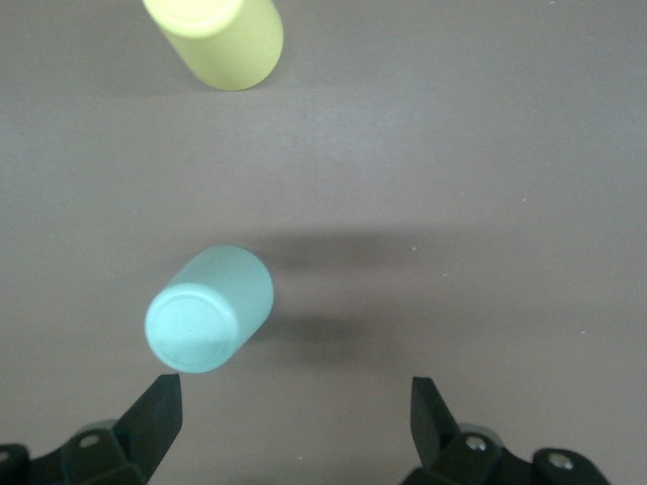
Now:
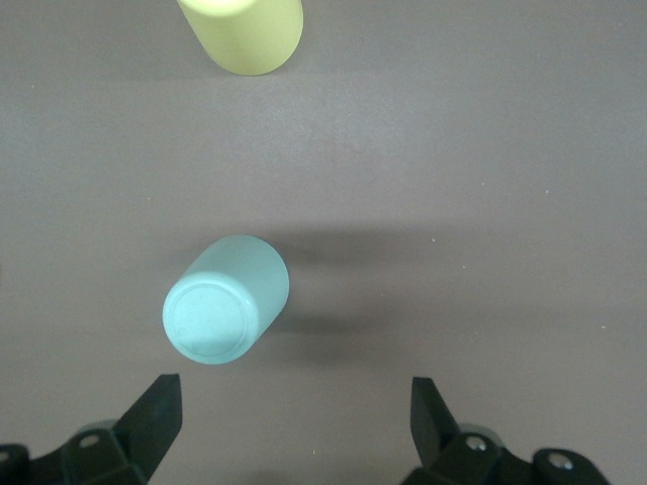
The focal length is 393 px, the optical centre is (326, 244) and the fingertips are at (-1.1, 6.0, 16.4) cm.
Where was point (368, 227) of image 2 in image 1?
[351, 236]
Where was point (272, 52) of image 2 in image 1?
[253, 68]
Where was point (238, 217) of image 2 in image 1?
[222, 228]
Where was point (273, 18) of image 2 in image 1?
[251, 37]
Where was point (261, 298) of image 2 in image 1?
[242, 308]
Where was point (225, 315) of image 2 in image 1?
[206, 325]
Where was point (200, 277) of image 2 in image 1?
[181, 288]
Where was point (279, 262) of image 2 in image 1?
[262, 271]
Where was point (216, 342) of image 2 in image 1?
[198, 351]
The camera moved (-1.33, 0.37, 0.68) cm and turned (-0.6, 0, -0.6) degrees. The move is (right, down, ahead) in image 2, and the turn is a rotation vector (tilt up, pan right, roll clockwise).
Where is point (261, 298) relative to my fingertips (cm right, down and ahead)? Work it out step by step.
Same point in image 1: (242, 308)
Lens distortion: small
Corrected for the turn = (242, 308) rotated by (0.6, 0, 0.6) degrees = (241, 303)
Disparity in x = 241 - 261 = -20 px
Pixels from centre = 241 - 326 = -85 px
Depth = (focal length · move right - pixels from centre · move ahead) / disparity = (393 · (-1.33) - (-85) · 0.68) / (-20) = (-522.69 - (-57.8)) / (-20) = -464.89 / (-20) = 23.2 cm
Right of the camera = (x - centre x) · depth / focal length = (261 - 326) · 23.2 / 393 = -3.8 cm
Down from the camera = (y - centre y) · depth / focal length = (298 - 244) · 23.2 / 393 = 3.2 cm
Offset = (right, down, depth) - fingertips = (-3.8, 3.2, 23.2) - (-1.1, 6.0, 16.4) = (-2.7, -2.8, 6.8) cm
Between the fingers? no
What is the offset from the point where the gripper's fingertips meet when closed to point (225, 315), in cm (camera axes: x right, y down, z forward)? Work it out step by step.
Same point in image 1: (206, 325)
Lens distortion: small
Corrected for the turn = (206, 325) rotated by (0.6, 0, 0.6) degrees = (205, 319)
Disparity in x = 205 - 225 = -20 px
Pixels from centre = 205 - 326 = -121 px
Depth = (focal length · move right - pixels from centre · move ahead) / disparity = (393 · (-1.33) - (-121) · 0.68) / (-20) = (-522.69 - (-82.28)) / (-20) = -440.41 / (-20) = 22.0 cm
Right of the camera = (x - centre x) · depth / focal length = (225 - 326) · 22.0 / 393 = -5.7 cm
Down from the camera = (y - centre y) · depth / focal length = (315 - 244) · 22.0 / 393 = 4.0 cm
Offset = (right, down, depth) - fingertips = (-5.7, 4.0, 22.0) - (-1.1, 6.0, 16.4) = (-4.6, -2.0, 5.6) cm
Between the fingers? no
